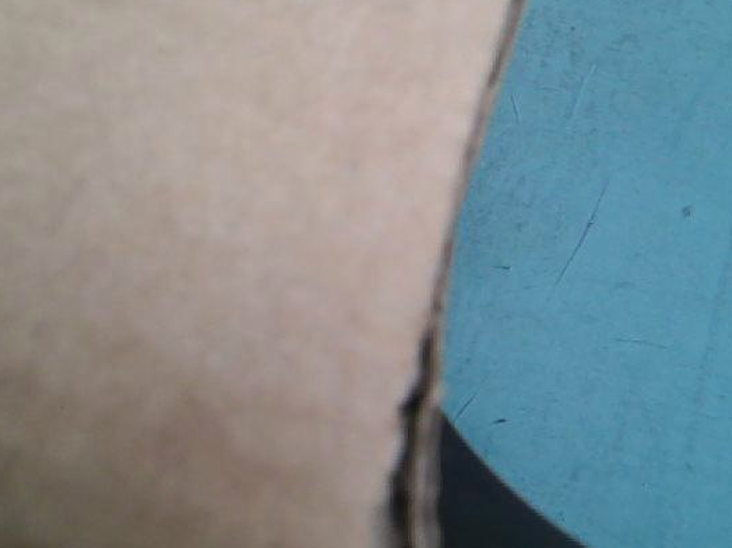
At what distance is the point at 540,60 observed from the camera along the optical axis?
0.269 meters

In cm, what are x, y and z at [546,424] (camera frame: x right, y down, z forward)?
(6.4, 5.3, 24.3)

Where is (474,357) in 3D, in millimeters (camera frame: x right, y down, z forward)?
(40, 30, 247)

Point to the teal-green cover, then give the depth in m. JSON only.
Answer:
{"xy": [634, 212], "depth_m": 0.259}

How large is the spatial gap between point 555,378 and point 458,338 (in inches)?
1.46

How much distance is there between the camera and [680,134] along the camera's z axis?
26.5 cm

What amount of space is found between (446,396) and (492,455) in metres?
0.025

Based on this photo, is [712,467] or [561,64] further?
[561,64]

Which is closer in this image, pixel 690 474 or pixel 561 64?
pixel 690 474

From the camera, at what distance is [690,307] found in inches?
9.94

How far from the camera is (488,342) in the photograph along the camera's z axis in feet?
0.813

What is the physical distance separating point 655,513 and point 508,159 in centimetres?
13.6

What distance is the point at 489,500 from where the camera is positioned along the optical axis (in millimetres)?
78

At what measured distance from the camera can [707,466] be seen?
0.242m

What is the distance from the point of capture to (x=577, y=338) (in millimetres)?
249

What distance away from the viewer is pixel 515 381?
0.245 metres

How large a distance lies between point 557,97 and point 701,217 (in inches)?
2.81
